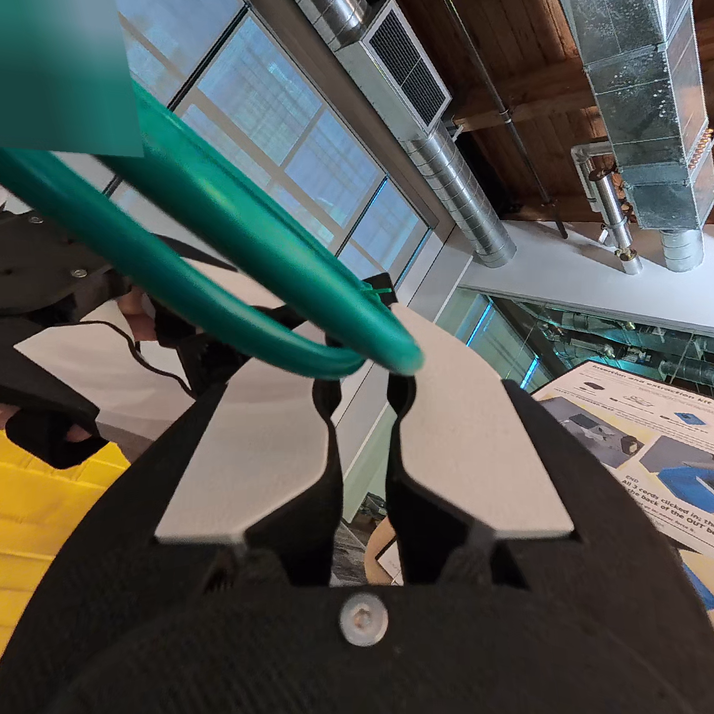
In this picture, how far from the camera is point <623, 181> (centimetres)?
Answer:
215.1
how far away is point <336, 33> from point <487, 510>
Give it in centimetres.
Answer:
286.1
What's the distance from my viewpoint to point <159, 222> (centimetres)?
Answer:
262.9
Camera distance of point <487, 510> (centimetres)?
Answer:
6.8
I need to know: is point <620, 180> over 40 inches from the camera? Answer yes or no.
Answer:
Yes
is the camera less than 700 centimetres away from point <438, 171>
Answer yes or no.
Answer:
Yes
